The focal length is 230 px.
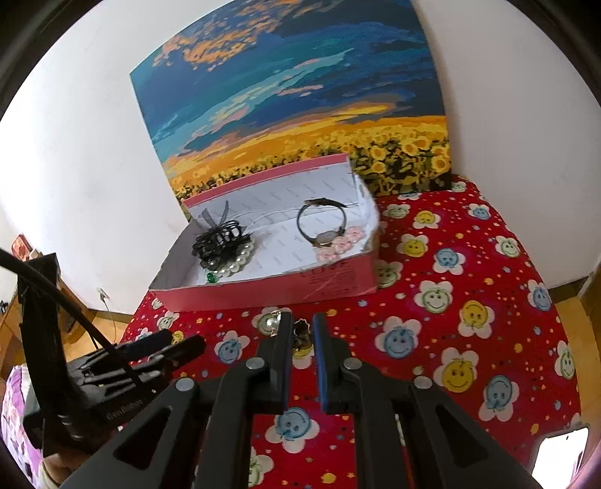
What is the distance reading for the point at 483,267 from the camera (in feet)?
0.597

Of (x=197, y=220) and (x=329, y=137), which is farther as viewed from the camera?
(x=197, y=220)

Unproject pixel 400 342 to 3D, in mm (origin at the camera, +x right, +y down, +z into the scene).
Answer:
(82, 67, 169)

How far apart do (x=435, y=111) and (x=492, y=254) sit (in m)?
0.208

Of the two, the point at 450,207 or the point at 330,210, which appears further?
the point at 330,210

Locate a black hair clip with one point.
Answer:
(220,241)

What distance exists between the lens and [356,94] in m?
0.247

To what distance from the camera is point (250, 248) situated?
0.317 metres

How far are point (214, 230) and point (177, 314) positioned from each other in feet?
0.420

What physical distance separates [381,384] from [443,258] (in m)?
0.199

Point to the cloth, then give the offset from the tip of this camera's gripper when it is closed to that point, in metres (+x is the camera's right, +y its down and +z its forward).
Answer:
(470,301), offset (0.151, 0.001, 0.036)

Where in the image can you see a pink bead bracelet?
(342, 245)

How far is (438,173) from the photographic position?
0.942 feet

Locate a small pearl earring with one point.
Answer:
(275,322)

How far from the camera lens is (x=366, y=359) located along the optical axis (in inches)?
6.60

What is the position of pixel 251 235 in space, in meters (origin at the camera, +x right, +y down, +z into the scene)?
(-0.079, -0.040, 0.357)

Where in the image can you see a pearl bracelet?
(237, 263)

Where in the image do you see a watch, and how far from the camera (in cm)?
[323,226], 31.4 cm

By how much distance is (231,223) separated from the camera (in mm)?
302

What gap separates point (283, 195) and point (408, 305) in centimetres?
23.0

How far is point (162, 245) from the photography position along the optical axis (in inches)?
22.82

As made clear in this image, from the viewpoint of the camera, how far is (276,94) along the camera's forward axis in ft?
0.869

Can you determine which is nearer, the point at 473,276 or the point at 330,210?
the point at 473,276
